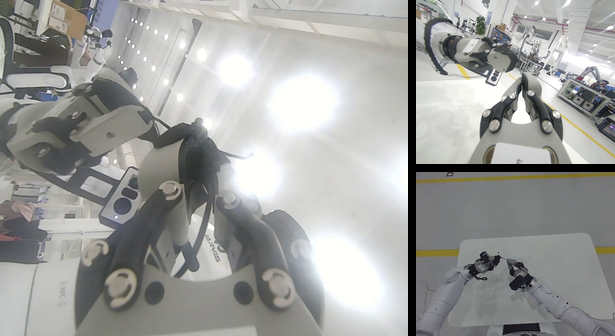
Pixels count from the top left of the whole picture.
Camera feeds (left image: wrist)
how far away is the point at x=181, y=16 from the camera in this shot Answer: Roughly 233.4 in.
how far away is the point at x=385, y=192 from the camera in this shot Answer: Roughly 91.9 in.
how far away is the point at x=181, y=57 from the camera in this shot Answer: Roughly 232.7 in.
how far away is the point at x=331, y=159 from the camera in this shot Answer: Roughly 110.5 in.
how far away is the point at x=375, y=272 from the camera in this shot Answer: Roughly 93.7 in.
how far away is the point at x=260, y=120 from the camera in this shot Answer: Roughly 150.2 in.
